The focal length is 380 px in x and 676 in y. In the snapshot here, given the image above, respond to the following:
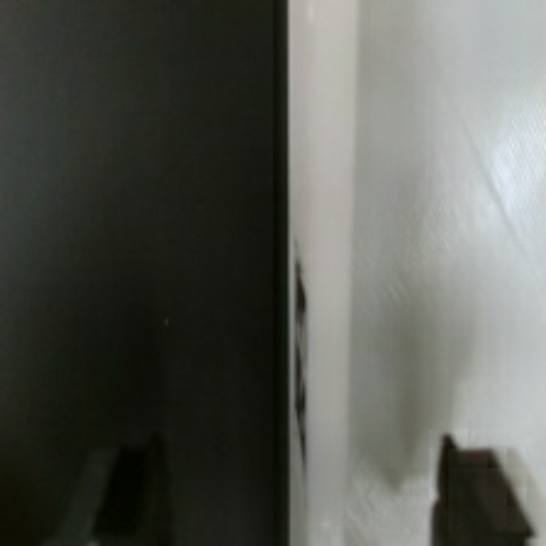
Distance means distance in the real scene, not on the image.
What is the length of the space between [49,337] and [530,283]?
11.9cm

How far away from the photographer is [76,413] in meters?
0.094

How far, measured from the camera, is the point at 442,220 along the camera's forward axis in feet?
0.313

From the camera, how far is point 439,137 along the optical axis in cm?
9.3

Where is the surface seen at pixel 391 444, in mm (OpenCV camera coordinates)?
(30, 26, 103)

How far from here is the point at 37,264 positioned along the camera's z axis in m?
0.088

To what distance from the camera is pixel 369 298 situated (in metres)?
0.096

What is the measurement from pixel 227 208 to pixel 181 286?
1.5 centimetres

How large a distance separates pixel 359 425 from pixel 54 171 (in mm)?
81

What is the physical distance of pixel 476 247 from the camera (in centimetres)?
9.7

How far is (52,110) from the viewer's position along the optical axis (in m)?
0.084

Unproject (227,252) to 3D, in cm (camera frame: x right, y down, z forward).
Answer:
(-1.2, -0.2, 9.1)

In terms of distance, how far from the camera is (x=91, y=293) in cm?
9.0

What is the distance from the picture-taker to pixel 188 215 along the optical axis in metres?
0.089

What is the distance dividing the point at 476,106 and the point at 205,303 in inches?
2.75

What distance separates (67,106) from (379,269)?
0.075 metres

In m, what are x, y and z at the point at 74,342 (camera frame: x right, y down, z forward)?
(-0.048, 0.010, 0.091)
